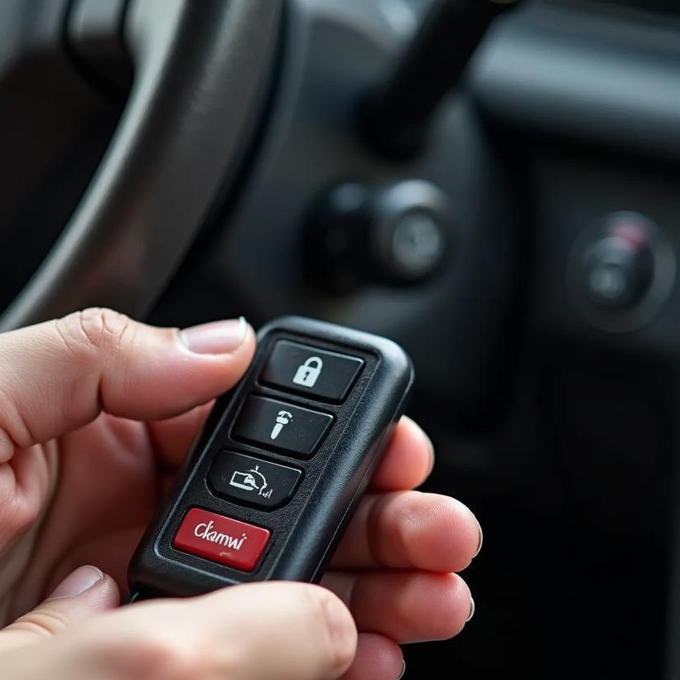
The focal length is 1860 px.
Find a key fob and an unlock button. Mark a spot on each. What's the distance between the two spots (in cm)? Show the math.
Key fob: at (277, 462), depth ≈ 36.5 cm
Unlock button: at (282, 426), depth ≈ 37.0 cm
Difference across the image ≈ 0.7 cm
Depth difference = 37.0 - 36.5 = 0.5 cm
Straight-line distance = sqrt(difference across the image^2 + depth difference^2) = sqrt(0.7^2 + 0.5^2) = 0.9 cm
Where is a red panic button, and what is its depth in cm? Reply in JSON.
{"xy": [221, 539], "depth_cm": 35.3}
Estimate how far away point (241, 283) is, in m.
0.447
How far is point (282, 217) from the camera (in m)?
0.445
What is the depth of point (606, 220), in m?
0.483
